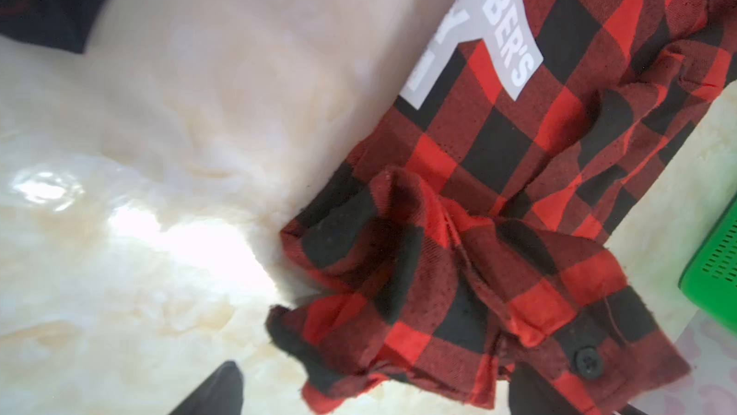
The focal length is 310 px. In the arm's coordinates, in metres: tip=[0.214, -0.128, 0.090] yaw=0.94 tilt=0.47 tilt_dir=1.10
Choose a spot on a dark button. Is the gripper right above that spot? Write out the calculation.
Dark button: at (588, 361)
Spot straight below the gripper: (313, 272)
Gap right in the picture ≈ 0.108 m
Gap up in the picture ≈ -0.036 m
Picture right, in the arm's axes = (cos(yaw), sin(yaw)) = (cos(0.94), sin(0.94)) = (0.590, 0.808)
Picture up, in the arm's axes = (-sin(yaw), cos(yaw)) = (-0.808, 0.590)
Move = gap right · picture right + gap up · picture up = 0.108 · (0.590, 0.808) + (-0.036) · (-0.808, 0.590) = (0.093, 0.066) m
Target = tip + move = (0.214, -0.128) + (0.093, 0.066) = (0.307, -0.062) m
Distance to move = √(0.093² + 0.066²) = 0.114 m
Lined up (within 0.02 m)? 0.114 ≥ 0.02, so no
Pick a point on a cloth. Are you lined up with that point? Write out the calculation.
Cloth: at (453, 231)
Spot straight below the gripper: (313, 272)
Gap right in the picture ≈ 0.064 m
Gap up in the picture ≈ 0.014 m
Picture right, in the arm's axes = (cos(yaw), sin(yaw)) = (cos(0.94), sin(0.94)) = (0.590, 0.808)
Picture up, in the arm's axes = (-sin(yaw), cos(yaw)) = (-0.808, 0.590)
Move = gap right · picture right + gap up · picture up = 0.064 · (0.590, 0.808) + 0.014 · (-0.808, 0.590) = (0.026, 0.060) m
Target = tip + move = (0.214, -0.128) + (0.026, 0.060) = (0.240, -0.068) m
Distance to move = √(0.026² + 0.060²) = 0.065 m
Lined up (within 0.02 m)? 0.065 ≥ 0.02, so no
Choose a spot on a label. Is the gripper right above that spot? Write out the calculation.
Label: at (487, 14)
Spot straight below the gripper: (313, 272)
Gap right in the picture ≈ 0.097 m
Gap up in the picture ≈ 0.105 m
Picture right, in the arm's axes = (cos(yaw), sin(yaw)) = (cos(0.94), sin(0.94)) = (0.590, 0.808)
Picture up, in the arm's axes = (-sin(yaw), cos(yaw)) = (-0.808, 0.590)
Move = gap right · picture right + gap up · picture up = 0.097 · (0.590, 0.808) + 0.105 · (-0.808, 0.590) = (-0.028, 0.140) m
Target = tip + move = (0.214, -0.128) + (-0.028, 0.140) = (0.186, 0.012) m
Distance to move = √((-0.028)² + 0.140²) = 0.143 m
Lined up (within 0.02 m)? 0.143 ≥ 0.02, so no
